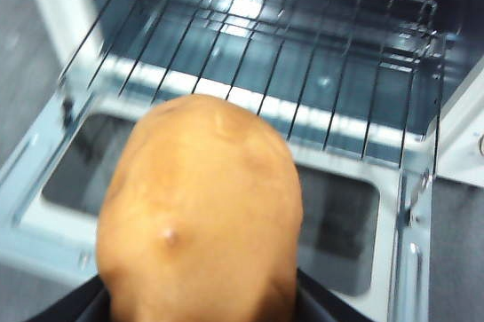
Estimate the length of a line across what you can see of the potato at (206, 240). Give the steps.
Actual size ≈ 5.3 cm
Endpoints: (96, 231), (296, 248)
Size in the image = √((296 − 96)² + (248 − 231)²) = 201 px
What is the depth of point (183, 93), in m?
0.32
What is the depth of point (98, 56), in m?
0.31
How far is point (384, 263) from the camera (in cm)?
28.6
